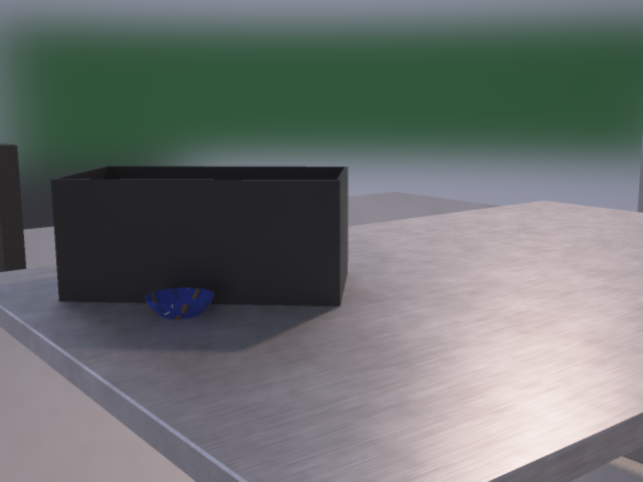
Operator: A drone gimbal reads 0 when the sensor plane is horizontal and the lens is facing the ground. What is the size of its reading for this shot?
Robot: around 80°
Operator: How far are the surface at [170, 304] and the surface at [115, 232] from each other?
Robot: around 141 mm
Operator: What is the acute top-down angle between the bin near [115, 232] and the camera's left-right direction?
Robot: around 5°
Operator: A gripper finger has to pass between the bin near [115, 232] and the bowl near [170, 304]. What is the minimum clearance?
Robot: around 5 mm
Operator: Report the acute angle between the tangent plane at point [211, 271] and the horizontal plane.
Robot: around 90°
